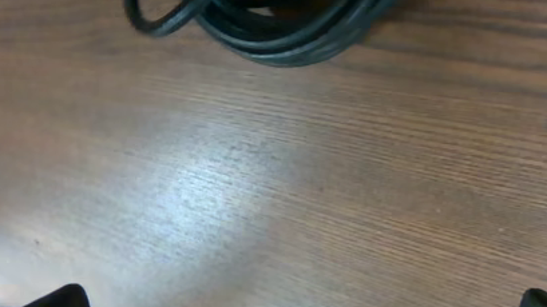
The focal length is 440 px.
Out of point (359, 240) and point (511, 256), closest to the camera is point (511, 256).
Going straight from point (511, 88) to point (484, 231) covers 6 centimetres.
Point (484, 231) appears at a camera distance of 17 centimetres.
